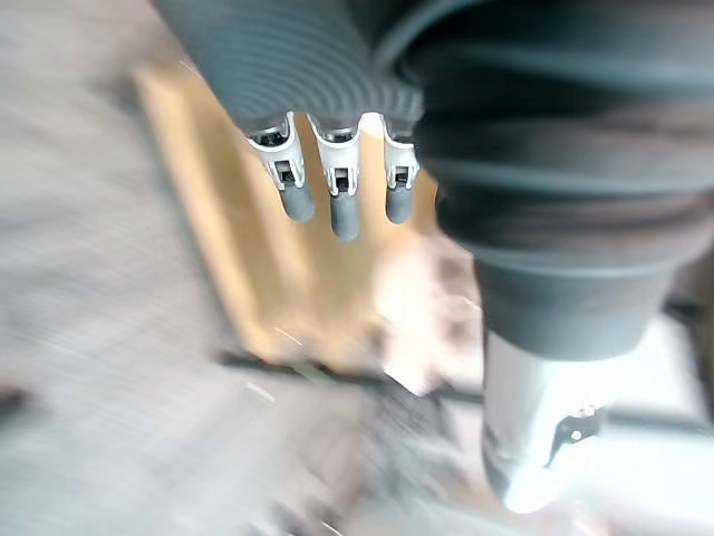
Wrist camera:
Question: Distance of the spot at (55, 494) from camera < 30 centimetres?
Answer: No

Question: How much depth separates the spot at (306, 101) from the spot at (186, 369)?
Answer: 55.3 centimetres

Question: Which of the spot at (117, 421) and the spot at (247, 442) is at the front, depth-wise?
Answer: The spot at (117, 421)

Question: What's the depth to the spot at (247, 417)?
Answer: 74.3 centimetres

Question: How long would a straight line from the spot at (306, 101) to the spot at (55, 494) be?
Answer: 67.5 centimetres

Question: Estimate the distance between the camera and the spot at (175, 446).
Answer: 61.1 centimetres

Question: How much is the distance from the spot at (186, 369) to the spot at (247, 417)?
Answer: 19.1 centimetres

